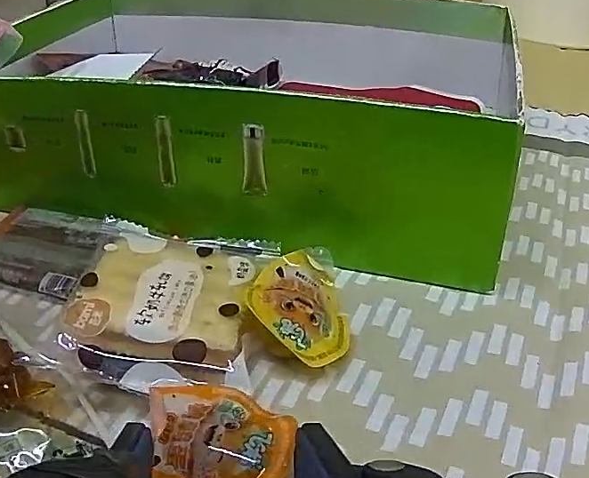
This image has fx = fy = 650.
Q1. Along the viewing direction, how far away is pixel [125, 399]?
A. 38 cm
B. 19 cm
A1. B

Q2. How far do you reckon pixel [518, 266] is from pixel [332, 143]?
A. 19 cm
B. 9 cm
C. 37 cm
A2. B

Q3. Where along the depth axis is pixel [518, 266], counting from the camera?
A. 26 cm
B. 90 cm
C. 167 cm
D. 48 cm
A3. A

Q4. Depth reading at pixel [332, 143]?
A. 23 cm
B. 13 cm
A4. A

